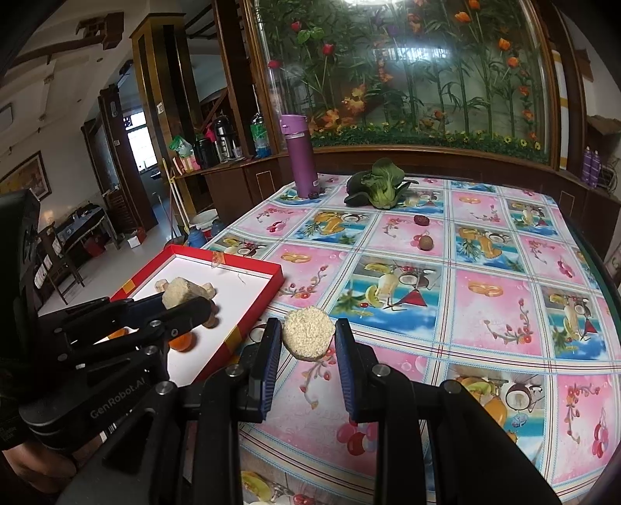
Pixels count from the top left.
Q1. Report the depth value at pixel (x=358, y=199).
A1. Depth: 484 millimetres.

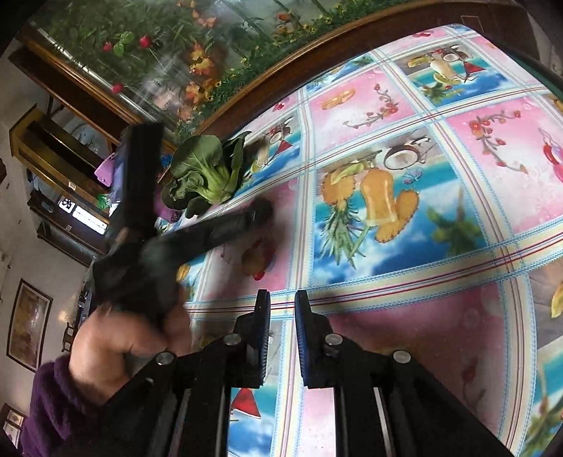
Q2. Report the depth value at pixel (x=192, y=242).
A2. Depth: 124 millimetres.

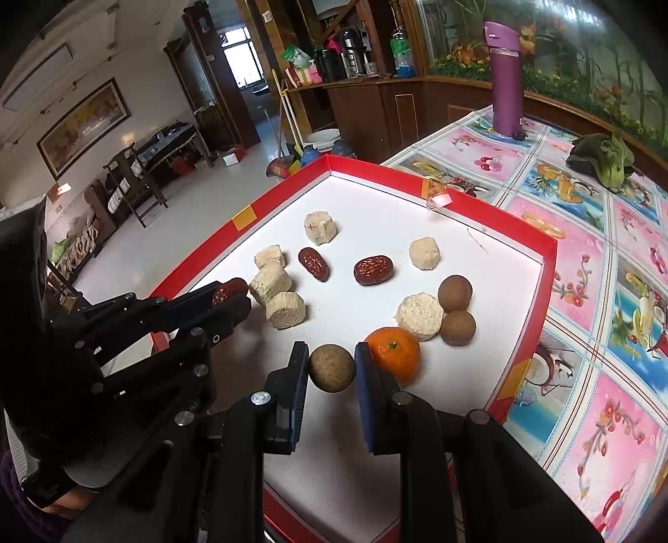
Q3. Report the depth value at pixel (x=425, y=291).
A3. Depth: 171 millimetres.

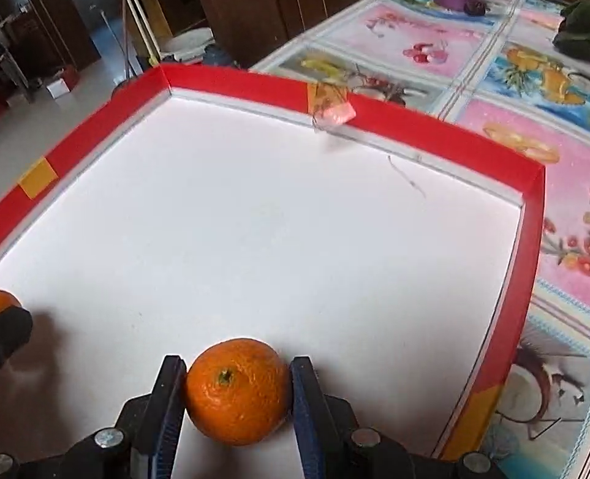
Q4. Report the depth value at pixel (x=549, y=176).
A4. Depth: 180 millimetres.

